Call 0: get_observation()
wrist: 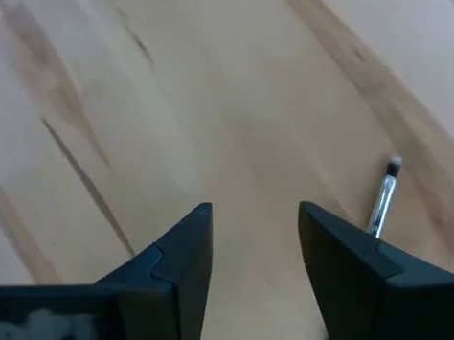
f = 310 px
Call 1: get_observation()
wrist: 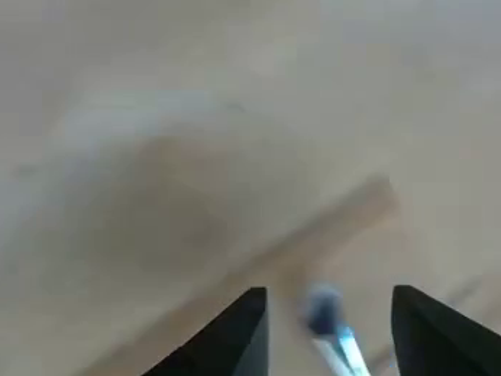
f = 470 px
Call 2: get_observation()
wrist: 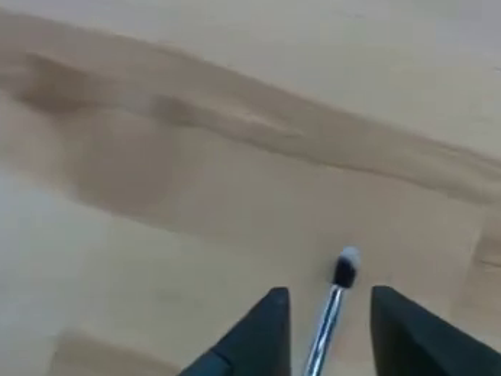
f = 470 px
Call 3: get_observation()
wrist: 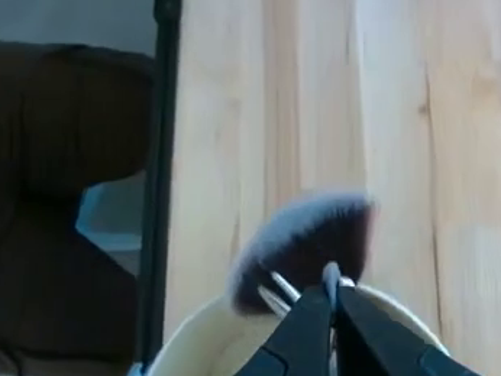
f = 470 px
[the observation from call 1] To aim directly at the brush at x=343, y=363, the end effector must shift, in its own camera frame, down.
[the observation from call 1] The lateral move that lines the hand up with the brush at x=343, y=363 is 4 mm to the right.
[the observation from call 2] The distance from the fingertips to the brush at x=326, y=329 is 58 mm.
